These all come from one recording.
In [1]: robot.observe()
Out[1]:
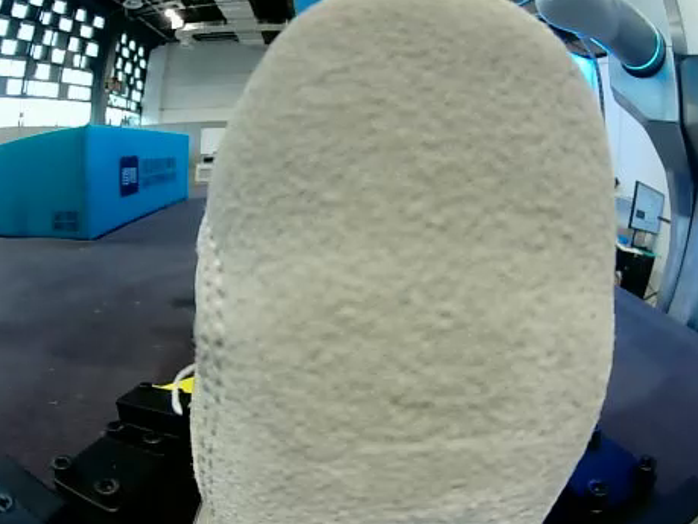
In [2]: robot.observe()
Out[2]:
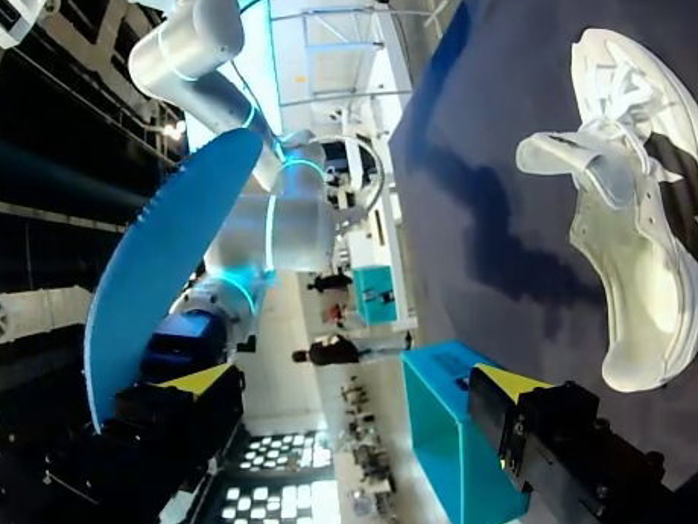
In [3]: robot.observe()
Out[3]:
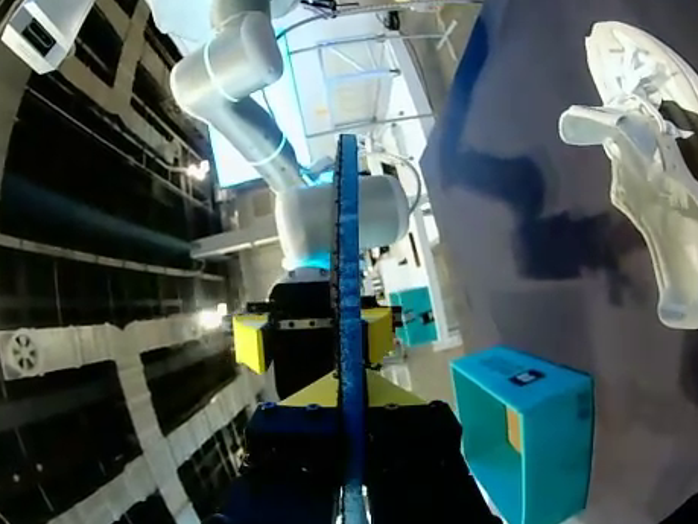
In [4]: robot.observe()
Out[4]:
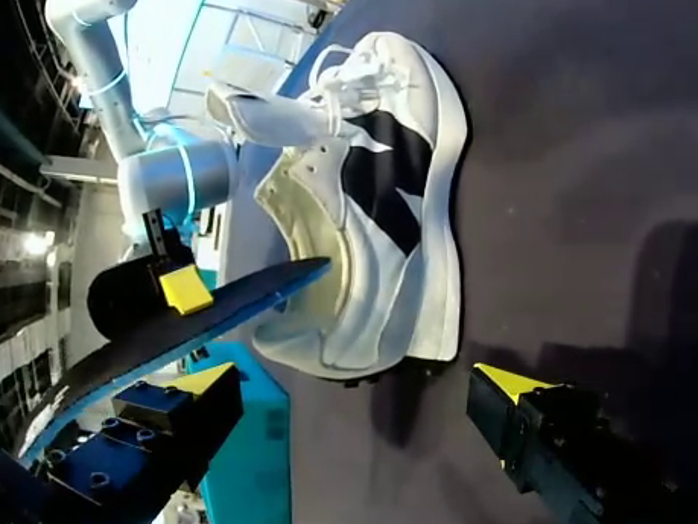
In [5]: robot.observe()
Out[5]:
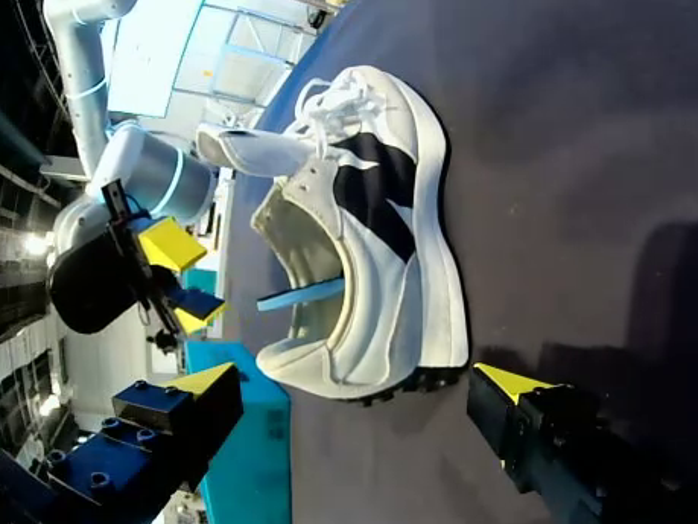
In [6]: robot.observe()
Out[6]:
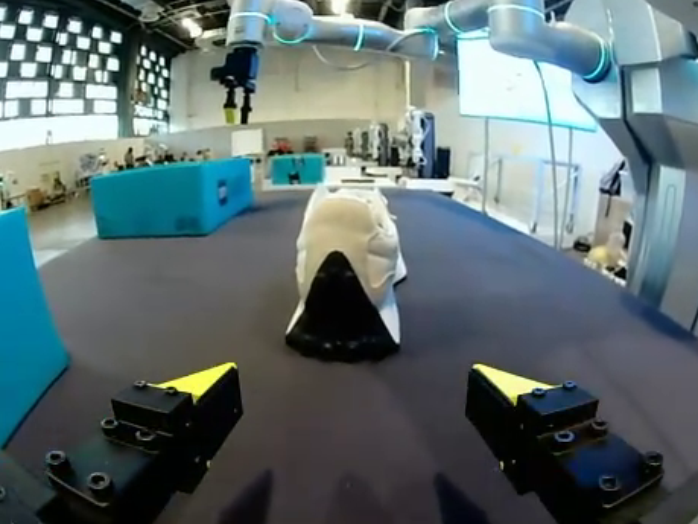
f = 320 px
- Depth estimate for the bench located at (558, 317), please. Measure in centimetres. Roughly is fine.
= 28
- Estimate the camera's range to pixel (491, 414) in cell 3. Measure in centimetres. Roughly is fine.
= 71
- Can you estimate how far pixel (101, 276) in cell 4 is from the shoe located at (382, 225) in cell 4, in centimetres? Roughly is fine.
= 23
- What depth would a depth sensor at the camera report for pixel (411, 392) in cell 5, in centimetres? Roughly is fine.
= 23
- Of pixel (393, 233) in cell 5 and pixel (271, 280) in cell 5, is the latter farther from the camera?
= yes
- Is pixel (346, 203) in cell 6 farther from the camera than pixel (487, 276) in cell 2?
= no
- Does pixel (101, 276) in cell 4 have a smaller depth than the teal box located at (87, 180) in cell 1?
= yes
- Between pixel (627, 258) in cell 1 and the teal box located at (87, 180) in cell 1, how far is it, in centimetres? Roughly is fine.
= 270
